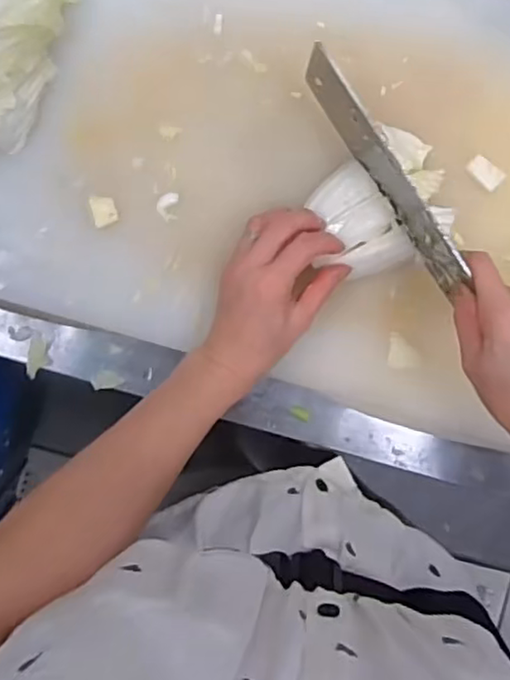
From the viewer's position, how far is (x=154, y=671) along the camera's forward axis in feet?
0.826

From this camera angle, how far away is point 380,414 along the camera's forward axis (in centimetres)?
50.1

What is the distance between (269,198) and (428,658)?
32.3cm

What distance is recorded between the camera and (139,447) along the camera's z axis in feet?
1.319

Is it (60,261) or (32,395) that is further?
(32,395)

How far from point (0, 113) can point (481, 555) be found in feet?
4.144

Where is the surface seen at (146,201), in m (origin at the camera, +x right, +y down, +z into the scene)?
(-0.081, -0.106, 0.479)

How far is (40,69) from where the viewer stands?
18.18 inches

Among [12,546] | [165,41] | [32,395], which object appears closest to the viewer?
[12,546]

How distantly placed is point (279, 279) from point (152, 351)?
13.7 cm

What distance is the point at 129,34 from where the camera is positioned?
46.2 cm

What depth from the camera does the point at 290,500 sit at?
0.450 m

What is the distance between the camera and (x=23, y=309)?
0.505m

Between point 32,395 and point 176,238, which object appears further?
point 32,395

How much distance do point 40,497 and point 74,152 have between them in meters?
0.245

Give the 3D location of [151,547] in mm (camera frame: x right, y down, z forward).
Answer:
(-54, 108, 365)

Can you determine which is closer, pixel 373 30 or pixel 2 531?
pixel 2 531

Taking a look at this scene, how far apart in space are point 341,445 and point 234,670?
282 millimetres

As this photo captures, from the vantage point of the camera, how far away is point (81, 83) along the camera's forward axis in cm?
46.6

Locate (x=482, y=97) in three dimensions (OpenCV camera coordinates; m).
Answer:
(0.182, -0.195, 0.477)

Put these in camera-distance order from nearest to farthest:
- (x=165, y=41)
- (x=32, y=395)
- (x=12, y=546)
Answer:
1. (x=12, y=546)
2. (x=165, y=41)
3. (x=32, y=395)

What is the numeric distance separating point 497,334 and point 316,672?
0.206 metres

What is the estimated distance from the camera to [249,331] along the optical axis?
432mm
